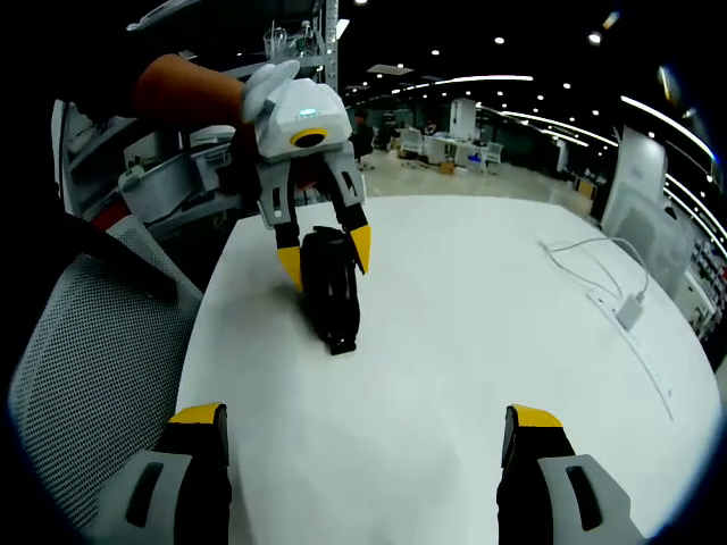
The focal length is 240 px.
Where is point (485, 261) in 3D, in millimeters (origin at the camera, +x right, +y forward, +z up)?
(185, 340, 43)

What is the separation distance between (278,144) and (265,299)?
18.2 cm

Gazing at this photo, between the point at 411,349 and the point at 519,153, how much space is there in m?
6.041

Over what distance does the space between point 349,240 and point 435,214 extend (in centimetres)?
32.5

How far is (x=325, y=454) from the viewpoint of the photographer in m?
0.143

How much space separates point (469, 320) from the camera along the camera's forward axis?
0.809ft

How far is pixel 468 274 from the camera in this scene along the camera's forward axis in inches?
12.31

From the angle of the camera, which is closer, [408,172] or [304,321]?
[304,321]

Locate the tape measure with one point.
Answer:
(332, 285)

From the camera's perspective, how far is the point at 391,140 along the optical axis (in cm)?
425.9

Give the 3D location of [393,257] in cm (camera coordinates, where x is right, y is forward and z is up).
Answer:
(3.9, 34.2, 4.6)

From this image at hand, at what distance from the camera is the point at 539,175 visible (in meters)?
4.016

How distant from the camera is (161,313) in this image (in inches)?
8.28

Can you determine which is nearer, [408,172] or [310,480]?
[310,480]

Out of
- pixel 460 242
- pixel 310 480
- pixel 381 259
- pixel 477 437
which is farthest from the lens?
pixel 460 242

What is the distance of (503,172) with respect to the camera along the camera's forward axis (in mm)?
4000

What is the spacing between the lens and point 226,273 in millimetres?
317

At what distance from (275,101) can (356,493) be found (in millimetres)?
286
